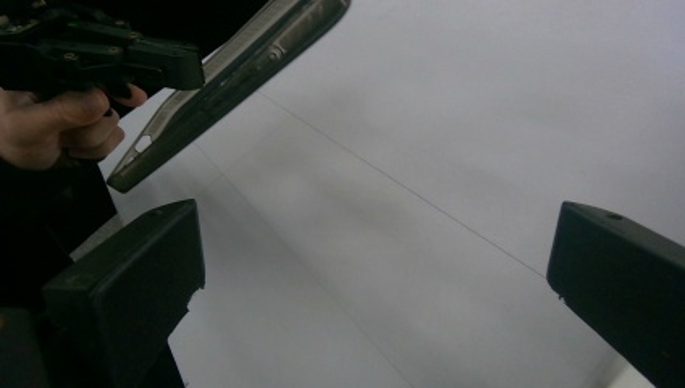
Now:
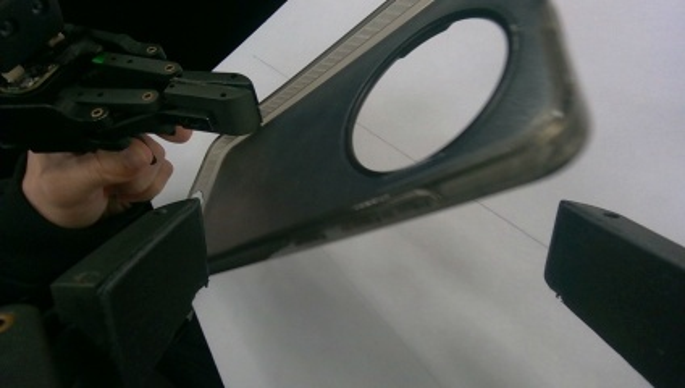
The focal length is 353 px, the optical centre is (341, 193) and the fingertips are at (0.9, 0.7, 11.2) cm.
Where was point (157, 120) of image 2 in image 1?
[118, 71]
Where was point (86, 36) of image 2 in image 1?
[65, 5]
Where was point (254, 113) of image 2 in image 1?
[198, 73]
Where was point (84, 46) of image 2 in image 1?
[63, 11]
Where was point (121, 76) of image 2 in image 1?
[92, 38]
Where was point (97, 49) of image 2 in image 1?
[73, 16]
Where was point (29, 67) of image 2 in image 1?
[14, 18]
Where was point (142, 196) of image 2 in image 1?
[94, 152]
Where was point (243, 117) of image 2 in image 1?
[189, 74]
